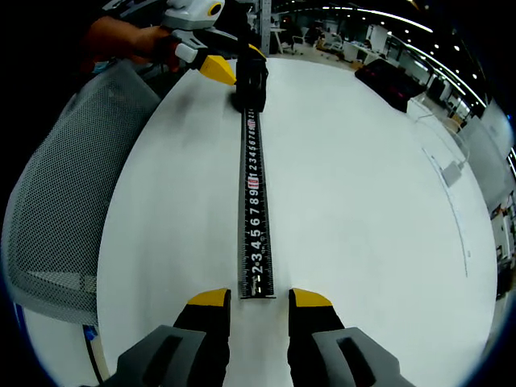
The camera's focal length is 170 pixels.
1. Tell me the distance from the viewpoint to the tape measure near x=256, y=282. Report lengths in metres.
0.115 metres, roughly.
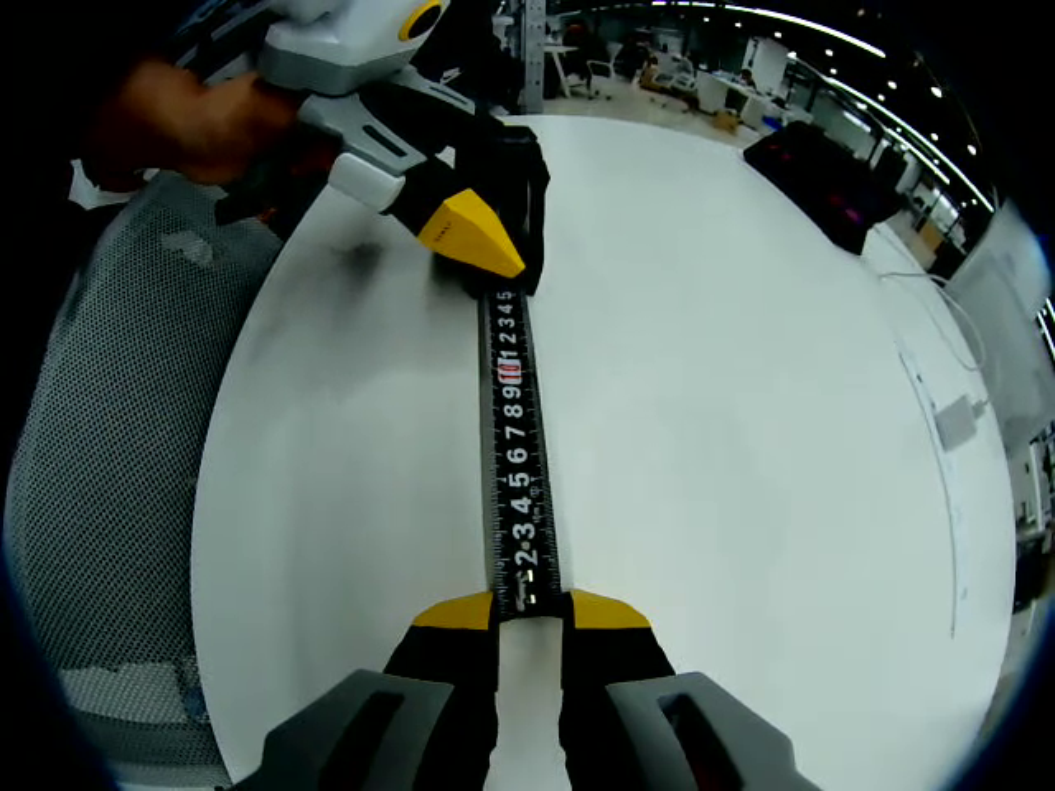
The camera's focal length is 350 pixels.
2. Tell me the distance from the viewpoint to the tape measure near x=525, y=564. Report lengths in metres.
0.113 metres, roughly.
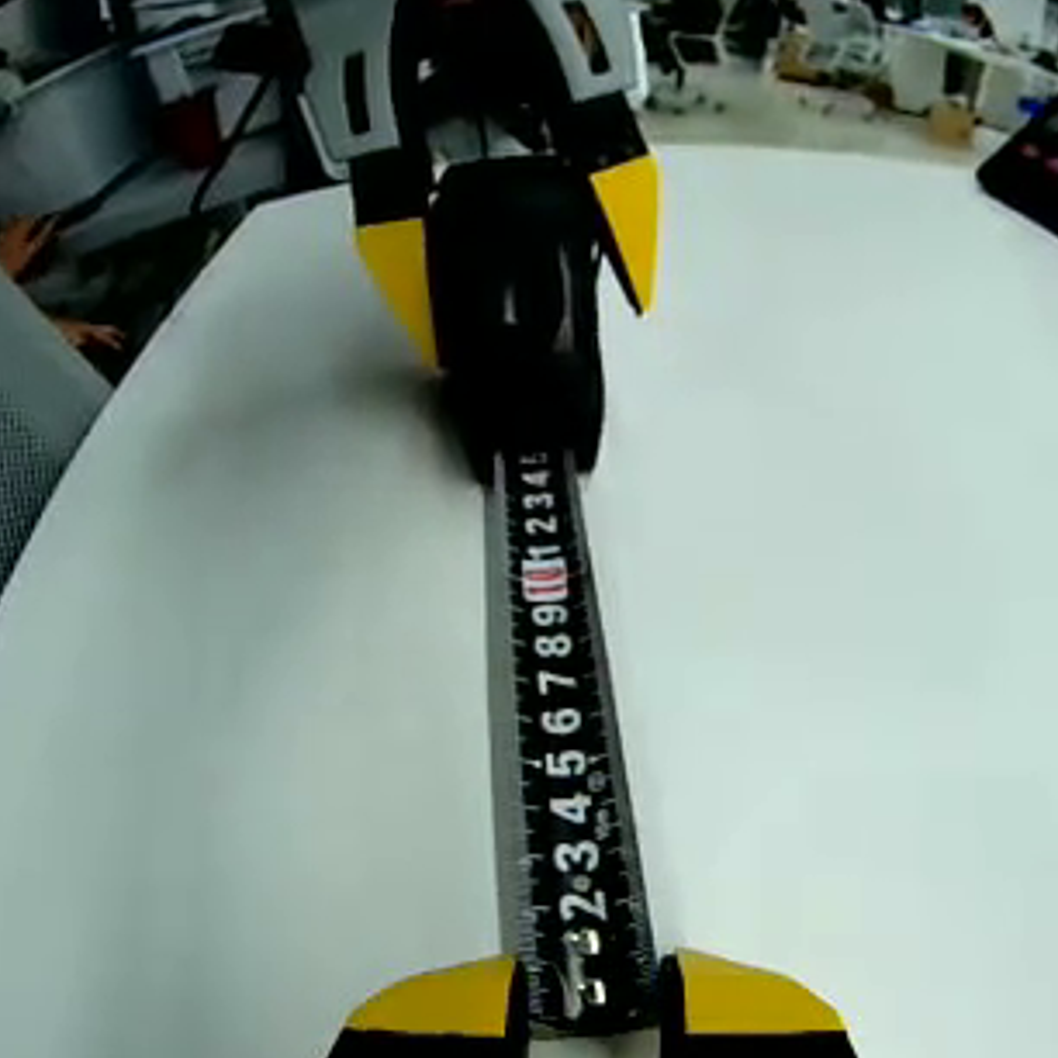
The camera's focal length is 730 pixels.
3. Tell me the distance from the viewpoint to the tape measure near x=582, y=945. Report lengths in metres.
0.118 metres, roughly.
